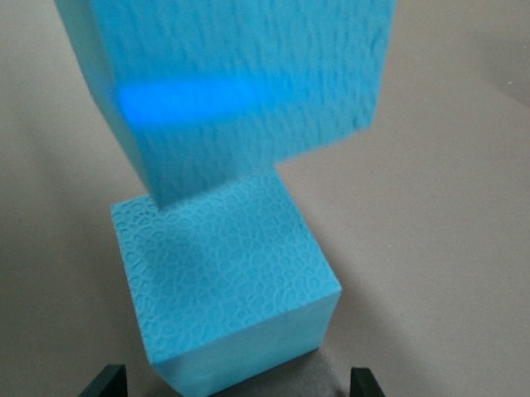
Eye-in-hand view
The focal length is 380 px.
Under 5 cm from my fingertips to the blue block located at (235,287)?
nope
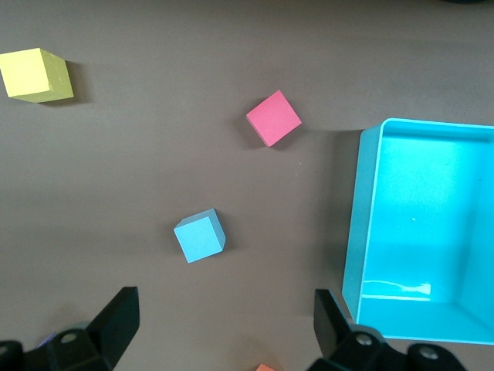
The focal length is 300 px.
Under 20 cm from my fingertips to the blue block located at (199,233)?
nope
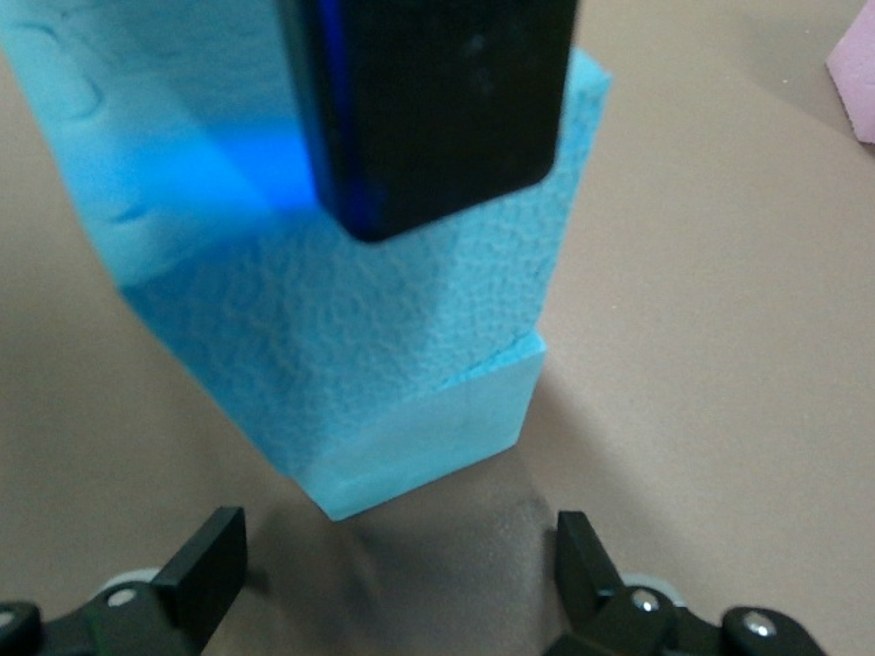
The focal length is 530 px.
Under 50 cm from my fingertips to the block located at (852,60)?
yep
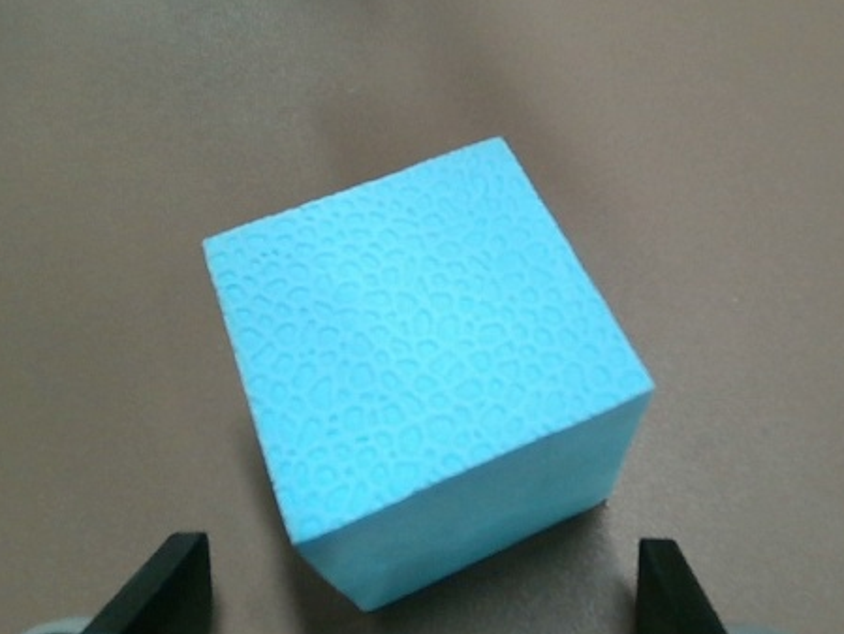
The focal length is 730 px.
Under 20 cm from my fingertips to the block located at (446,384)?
yep
